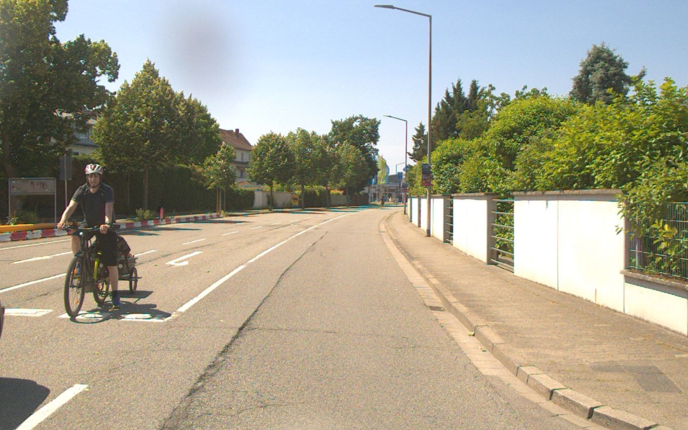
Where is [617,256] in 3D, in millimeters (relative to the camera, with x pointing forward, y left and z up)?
(9660, -3680, -540)

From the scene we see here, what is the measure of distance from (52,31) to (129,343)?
29.5 meters

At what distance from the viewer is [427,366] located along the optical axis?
695 cm

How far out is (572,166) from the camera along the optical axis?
37.0 feet

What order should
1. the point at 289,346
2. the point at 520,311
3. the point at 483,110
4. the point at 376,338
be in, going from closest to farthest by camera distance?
the point at 289,346
the point at 376,338
the point at 520,311
the point at 483,110

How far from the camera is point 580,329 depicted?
8458mm

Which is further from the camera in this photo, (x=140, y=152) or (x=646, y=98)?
(x=140, y=152)

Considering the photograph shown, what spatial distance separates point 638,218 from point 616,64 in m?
48.6

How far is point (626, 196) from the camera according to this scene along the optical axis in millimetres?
9337

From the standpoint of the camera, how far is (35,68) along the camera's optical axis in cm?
2974

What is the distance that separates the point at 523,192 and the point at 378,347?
6608 millimetres

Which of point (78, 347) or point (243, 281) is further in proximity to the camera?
point (243, 281)

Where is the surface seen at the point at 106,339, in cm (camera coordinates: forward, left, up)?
(756, 254, -126)

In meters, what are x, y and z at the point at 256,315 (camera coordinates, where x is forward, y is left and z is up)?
(9.30, 1.14, -1.25)

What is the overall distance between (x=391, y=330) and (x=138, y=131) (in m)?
35.7

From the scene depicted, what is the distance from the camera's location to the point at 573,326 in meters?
8.59

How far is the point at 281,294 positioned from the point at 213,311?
206cm

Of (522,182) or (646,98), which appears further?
(522,182)

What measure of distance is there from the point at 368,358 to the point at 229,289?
5.17 m

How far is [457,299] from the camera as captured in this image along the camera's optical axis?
11004mm

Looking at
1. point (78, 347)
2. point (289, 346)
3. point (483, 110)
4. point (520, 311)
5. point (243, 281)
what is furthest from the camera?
point (483, 110)

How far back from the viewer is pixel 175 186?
182 feet

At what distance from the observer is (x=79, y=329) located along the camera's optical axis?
799cm
